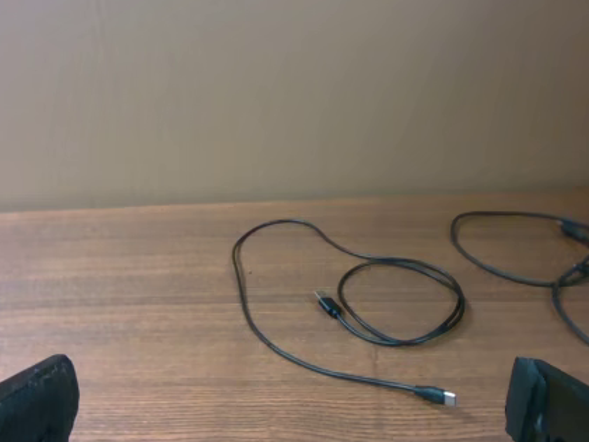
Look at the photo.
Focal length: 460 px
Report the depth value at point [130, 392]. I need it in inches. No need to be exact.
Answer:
~13 inches
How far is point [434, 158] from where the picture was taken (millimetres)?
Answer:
~619 millimetres
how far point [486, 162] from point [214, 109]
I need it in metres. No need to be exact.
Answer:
~0.38 metres
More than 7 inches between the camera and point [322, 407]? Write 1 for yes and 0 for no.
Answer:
1
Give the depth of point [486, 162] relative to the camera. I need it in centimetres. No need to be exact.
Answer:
~62 centimetres
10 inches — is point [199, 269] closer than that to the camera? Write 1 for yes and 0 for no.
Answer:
0
